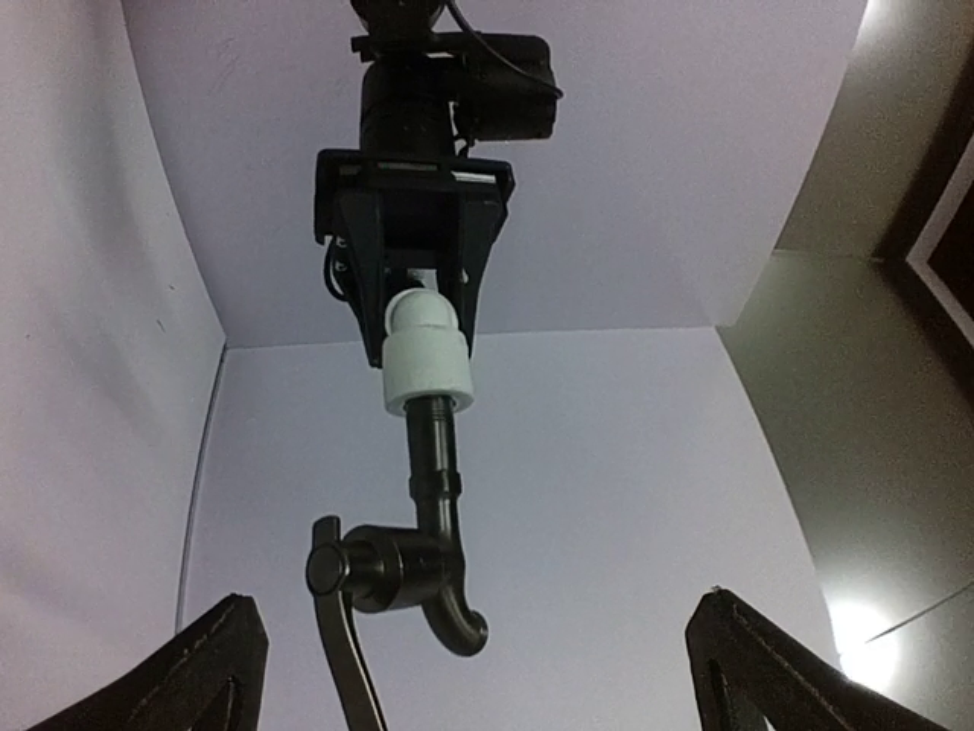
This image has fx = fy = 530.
How far do the arm's fingertips sit from the white fitting seen at [423, 349]?
13.1 centimeters
